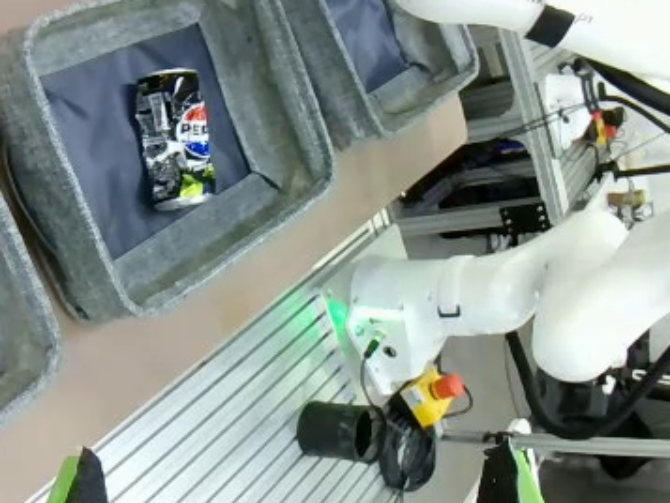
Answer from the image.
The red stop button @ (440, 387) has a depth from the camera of 106.9 cm.
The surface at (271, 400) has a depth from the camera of 87.4 cm.
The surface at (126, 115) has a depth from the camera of 54.0 cm.
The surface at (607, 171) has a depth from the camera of 239.1 cm.
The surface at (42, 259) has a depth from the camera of 47.2 cm.
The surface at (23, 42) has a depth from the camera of 37.9 cm.
